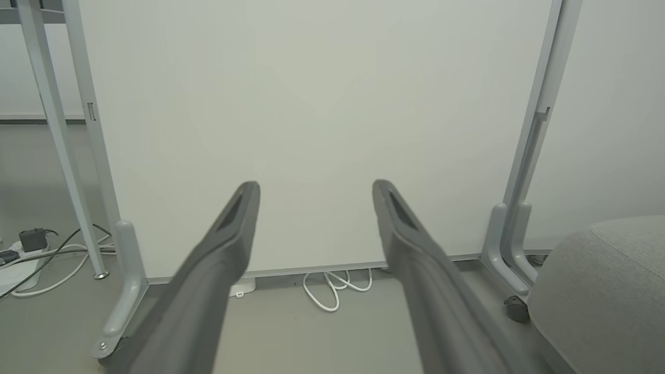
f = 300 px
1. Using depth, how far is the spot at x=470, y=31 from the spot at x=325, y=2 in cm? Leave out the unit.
32.3
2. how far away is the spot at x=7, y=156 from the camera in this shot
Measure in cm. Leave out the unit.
178.7
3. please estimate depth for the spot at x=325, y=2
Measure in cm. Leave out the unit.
56.6
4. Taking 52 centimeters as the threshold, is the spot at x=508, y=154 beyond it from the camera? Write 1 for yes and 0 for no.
1
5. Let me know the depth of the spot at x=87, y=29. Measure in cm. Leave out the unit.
51.6
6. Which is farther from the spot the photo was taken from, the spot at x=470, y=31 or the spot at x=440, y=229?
spot at x=440, y=229
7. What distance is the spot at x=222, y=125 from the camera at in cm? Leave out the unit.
63.1
